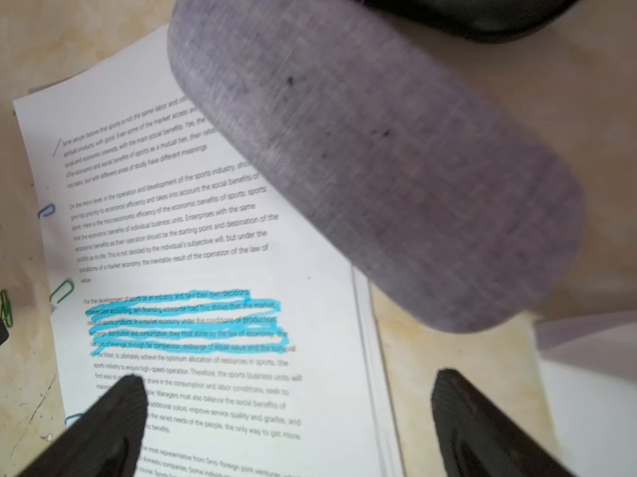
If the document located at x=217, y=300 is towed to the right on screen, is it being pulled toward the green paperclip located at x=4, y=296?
no
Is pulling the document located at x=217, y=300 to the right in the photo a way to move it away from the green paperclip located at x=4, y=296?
yes
